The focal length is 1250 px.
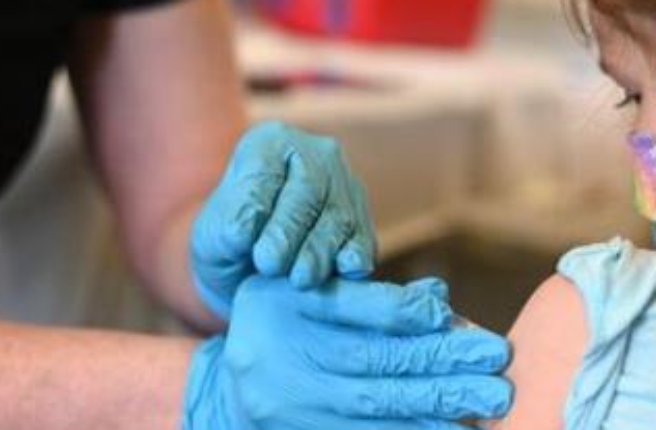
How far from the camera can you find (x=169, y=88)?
121cm

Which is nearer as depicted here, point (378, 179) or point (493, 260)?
point (493, 260)

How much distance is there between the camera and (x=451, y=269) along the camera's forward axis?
1437mm

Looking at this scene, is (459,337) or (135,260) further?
(135,260)

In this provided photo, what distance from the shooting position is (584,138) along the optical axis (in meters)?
1.13

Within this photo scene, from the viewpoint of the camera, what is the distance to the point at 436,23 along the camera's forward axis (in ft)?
6.85

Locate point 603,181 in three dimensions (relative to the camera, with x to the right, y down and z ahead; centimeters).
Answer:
(26, -3, 116)

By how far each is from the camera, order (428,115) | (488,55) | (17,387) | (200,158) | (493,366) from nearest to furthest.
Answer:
(493,366) < (17,387) < (200,158) < (428,115) < (488,55)

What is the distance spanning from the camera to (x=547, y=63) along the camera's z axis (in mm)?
2060

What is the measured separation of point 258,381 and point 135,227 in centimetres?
47

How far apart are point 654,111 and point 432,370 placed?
206 mm

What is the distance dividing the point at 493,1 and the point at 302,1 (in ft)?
1.24

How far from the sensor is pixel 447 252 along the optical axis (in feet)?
5.05

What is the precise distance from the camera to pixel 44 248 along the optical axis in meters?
1.48

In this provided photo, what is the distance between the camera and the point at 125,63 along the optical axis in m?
1.21

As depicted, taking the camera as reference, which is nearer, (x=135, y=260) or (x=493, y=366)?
(x=493, y=366)

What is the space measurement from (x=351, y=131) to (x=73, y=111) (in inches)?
13.4

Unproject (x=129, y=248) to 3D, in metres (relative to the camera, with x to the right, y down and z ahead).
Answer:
(-0.19, 0.03, 1.26)

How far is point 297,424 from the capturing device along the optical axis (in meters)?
0.81

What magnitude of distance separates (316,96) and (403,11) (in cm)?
50

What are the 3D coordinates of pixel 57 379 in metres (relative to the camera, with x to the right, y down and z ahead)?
(-0.18, 0.11, 0.87)

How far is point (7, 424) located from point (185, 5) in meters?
0.49

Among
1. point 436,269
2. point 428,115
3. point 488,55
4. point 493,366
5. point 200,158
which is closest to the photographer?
point 493,366
